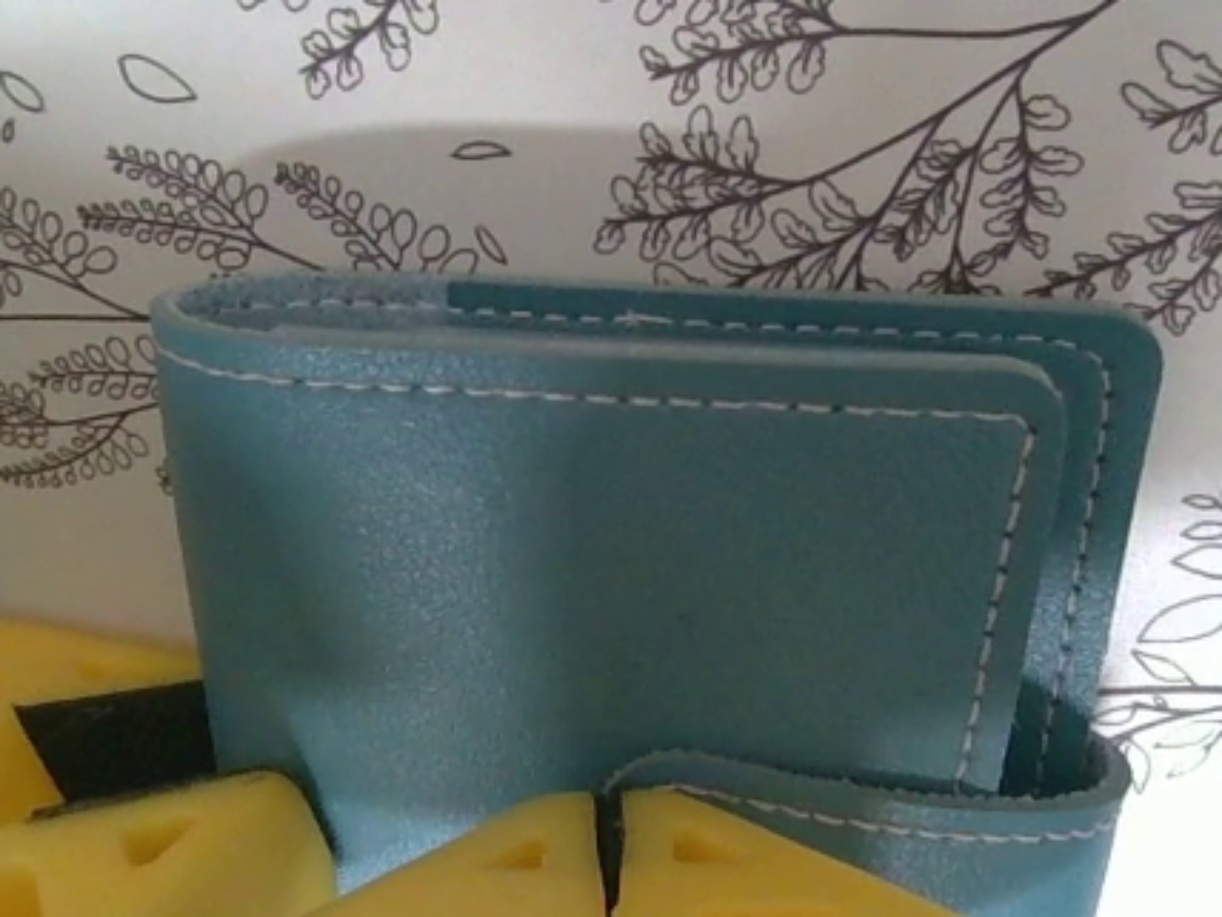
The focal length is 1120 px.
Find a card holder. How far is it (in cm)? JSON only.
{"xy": [772, 555], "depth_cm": 8.4}
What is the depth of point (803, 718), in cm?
8.9
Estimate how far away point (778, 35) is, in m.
0.087
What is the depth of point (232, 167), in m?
0.098
